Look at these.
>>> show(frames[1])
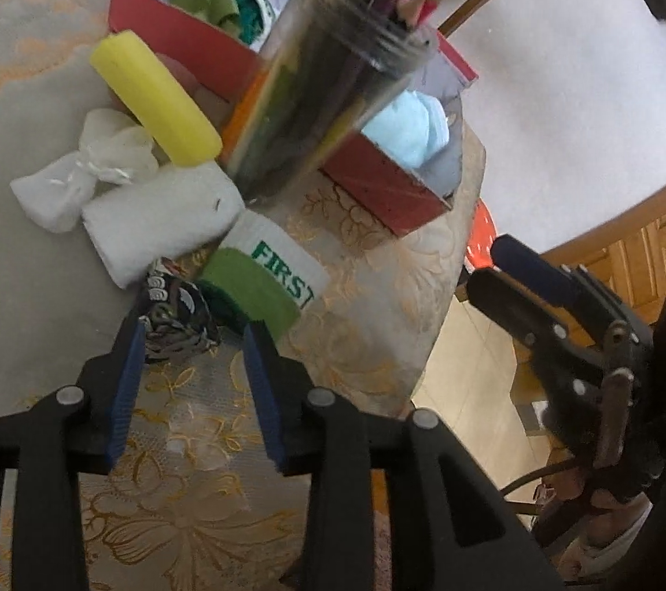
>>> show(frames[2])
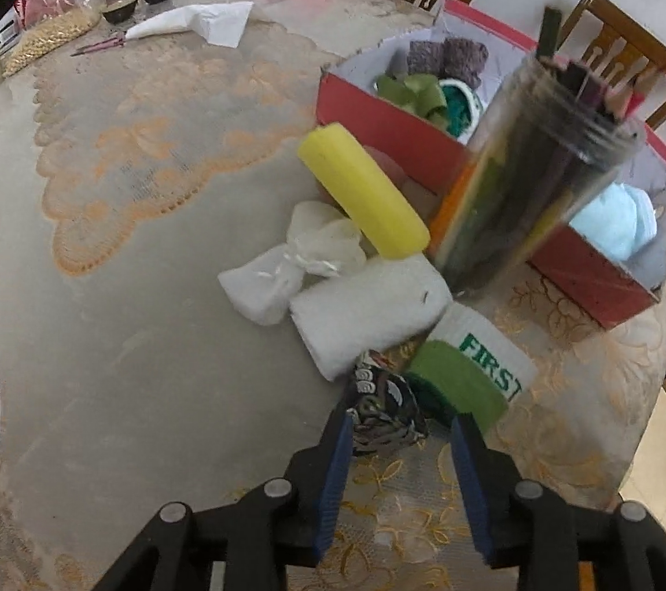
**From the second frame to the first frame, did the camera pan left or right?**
right

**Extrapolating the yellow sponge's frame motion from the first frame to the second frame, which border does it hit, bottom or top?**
bottom

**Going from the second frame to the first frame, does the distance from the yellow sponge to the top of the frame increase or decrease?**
decrease

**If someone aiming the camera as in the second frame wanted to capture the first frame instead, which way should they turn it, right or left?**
right

